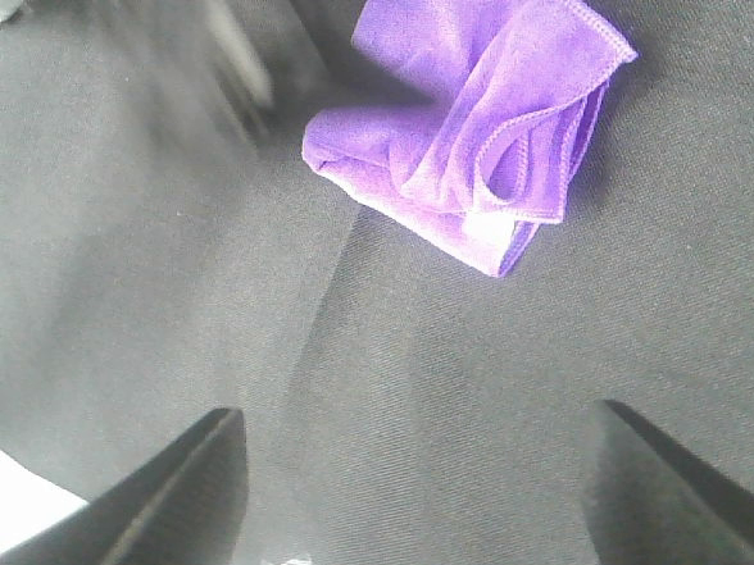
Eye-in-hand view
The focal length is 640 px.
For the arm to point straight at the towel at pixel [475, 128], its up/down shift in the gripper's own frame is 33mm up.
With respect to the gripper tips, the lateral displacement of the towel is 35mm right.
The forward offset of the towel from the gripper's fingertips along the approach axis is 207mm.
